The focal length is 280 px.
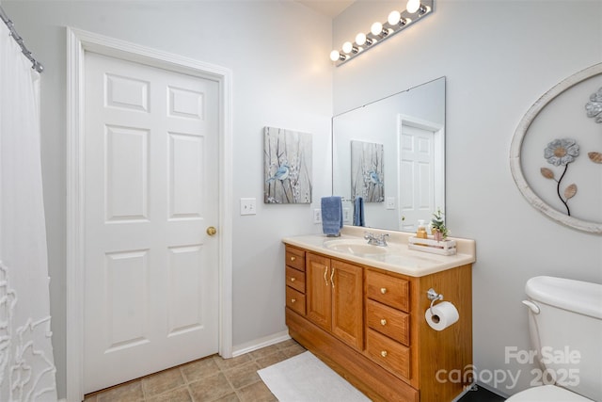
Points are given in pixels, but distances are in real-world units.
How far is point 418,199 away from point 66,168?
2.05m

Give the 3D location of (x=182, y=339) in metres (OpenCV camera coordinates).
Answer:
(-0.79, 0.92, 1.86)

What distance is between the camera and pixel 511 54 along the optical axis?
4.62ft

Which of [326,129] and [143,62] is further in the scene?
[326,129]

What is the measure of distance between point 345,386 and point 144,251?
57.4 inches

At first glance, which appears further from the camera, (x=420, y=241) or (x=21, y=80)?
(x=420, y=241)

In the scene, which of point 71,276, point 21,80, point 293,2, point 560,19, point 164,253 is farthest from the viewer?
point 293,2

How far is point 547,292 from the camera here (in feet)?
3.68

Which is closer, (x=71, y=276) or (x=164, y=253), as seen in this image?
(x=71, y=276)

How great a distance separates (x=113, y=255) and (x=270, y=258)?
3.31 feet

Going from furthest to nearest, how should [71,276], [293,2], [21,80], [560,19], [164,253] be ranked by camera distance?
[293,2], [164,253], [71,276], [560,19], [21,80]

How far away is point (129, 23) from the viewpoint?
1.63 metres

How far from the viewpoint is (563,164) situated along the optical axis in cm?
124

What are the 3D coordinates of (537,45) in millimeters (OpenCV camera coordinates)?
(1118, -734, 1320)

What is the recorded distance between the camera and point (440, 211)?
169 cm

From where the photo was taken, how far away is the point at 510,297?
1.42 metres

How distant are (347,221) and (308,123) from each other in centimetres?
89

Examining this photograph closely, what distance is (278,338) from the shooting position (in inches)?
85.4

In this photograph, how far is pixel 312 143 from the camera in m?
2.36

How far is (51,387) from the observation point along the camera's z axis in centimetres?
109

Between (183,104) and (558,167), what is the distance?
2090 mm

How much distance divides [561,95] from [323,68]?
1687 millimetres

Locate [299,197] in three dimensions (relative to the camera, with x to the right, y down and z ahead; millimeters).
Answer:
(-11, -30, 2248)
